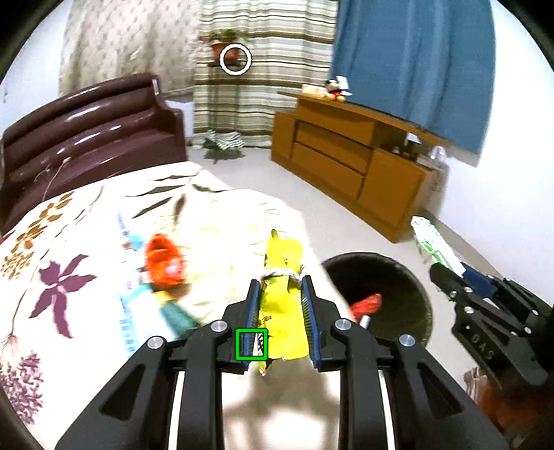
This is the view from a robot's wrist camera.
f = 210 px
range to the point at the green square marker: 0.07 m
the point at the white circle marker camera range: 1.37 m
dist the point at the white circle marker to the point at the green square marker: 2.05 m
